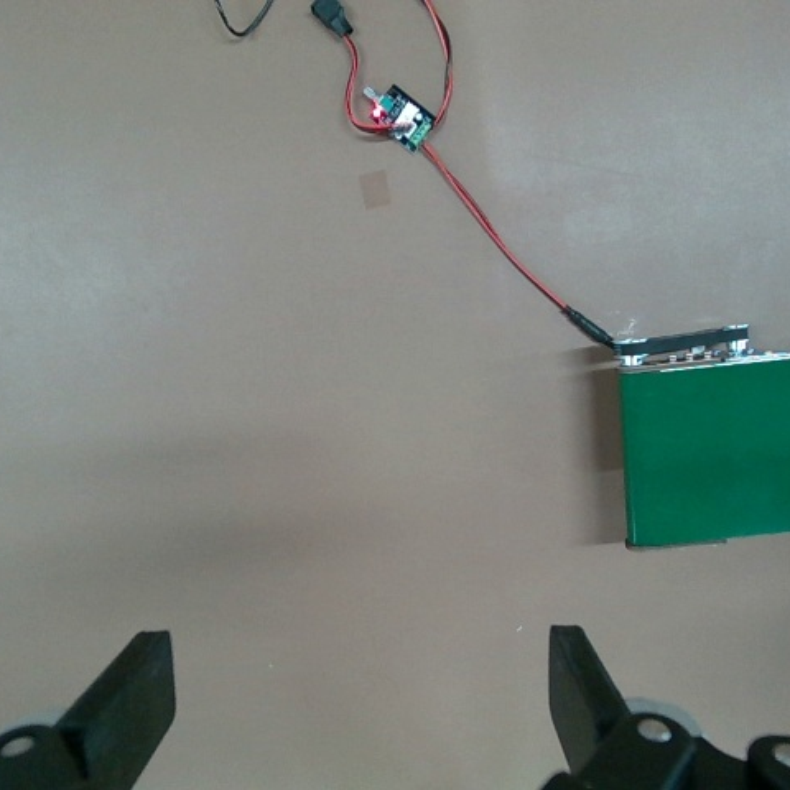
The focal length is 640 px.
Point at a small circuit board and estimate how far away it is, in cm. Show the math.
Pixel: (402, 111)
Endpoints: (367, 89), (425, 136)
Size in pixels = √((425 - 367)² + (136 - 89)²) = 75 px
Actual size ≈ 6.3 cm
Distance from the camera = focal length · actual size / size in pixels = 640 · 6.3 / 75 = 53.8 cm
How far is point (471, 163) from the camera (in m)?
0.555
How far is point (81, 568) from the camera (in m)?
0.618
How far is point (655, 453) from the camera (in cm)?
52.4
